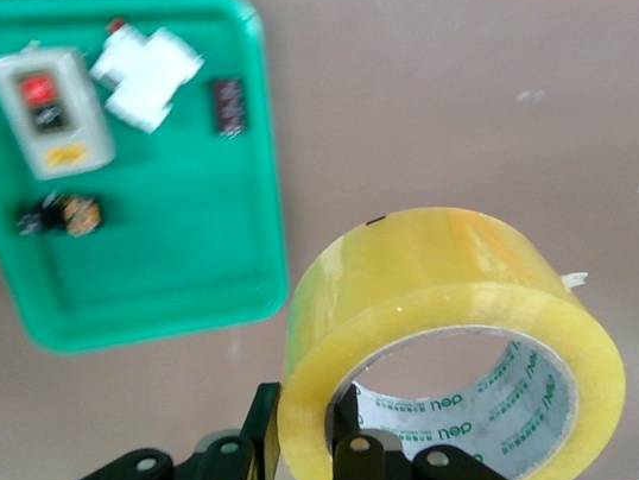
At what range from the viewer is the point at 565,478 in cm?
15.9

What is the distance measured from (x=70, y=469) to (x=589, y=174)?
0.758 m

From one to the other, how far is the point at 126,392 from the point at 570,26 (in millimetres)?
663

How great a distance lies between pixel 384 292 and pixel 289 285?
42.5 cm

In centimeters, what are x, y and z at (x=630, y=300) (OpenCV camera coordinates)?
(47.5, 9.2, 68.2)

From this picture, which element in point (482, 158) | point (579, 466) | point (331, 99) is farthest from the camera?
point (482, 158)

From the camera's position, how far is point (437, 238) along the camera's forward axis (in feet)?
0.465

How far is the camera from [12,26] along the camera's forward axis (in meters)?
0.390

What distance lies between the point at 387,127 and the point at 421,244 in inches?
14.91

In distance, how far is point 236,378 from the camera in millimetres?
585

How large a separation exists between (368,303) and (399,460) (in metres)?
0.041

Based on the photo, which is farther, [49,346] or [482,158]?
[482,158]

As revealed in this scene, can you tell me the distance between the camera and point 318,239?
20.93 inches

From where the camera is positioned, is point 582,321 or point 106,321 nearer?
point 582,321

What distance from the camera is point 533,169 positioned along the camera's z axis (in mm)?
555

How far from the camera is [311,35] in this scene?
44.3cm

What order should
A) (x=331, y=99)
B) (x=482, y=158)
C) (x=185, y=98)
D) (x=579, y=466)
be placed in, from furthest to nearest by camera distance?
1. (x=482, y=158)
2. (x=331, y=99)
3. (x=185, y=98)
4. (x=579, y=466)

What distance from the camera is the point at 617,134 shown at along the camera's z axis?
0.562 metres

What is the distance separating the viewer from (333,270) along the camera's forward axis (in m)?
0.155

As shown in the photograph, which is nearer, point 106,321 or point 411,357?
point 106,321

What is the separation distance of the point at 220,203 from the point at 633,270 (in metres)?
0.600

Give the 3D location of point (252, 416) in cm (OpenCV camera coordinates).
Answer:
(-2.0, 5.3, 13.9)

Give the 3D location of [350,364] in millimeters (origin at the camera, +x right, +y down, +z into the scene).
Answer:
(9, 36, 134)
